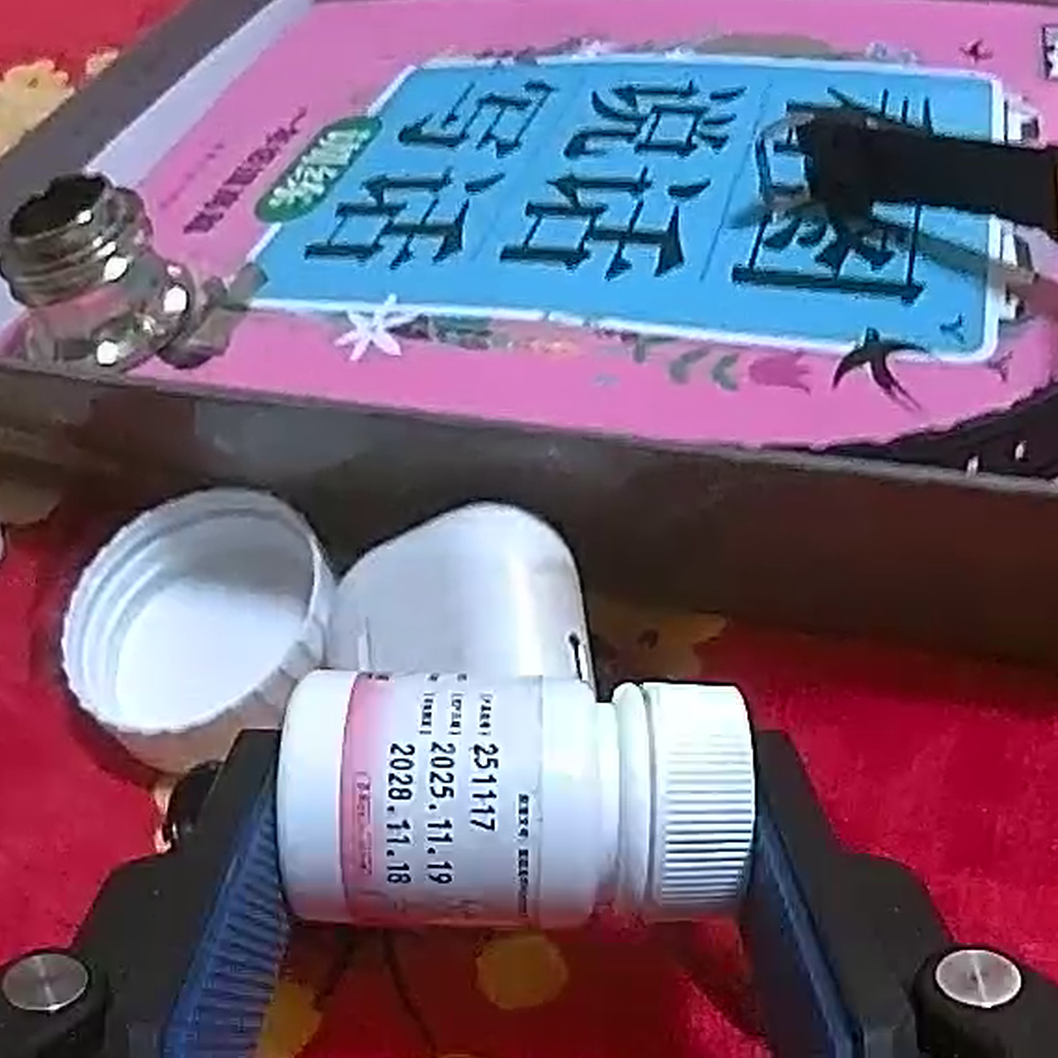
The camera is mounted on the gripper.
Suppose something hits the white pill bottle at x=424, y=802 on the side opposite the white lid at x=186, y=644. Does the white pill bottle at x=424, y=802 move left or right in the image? left
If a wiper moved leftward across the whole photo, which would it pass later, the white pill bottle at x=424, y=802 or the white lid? the white lid
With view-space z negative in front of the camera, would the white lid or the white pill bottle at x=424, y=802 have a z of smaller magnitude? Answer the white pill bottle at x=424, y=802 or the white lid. the white pill bottle
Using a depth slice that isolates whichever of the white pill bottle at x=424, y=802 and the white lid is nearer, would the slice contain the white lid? no
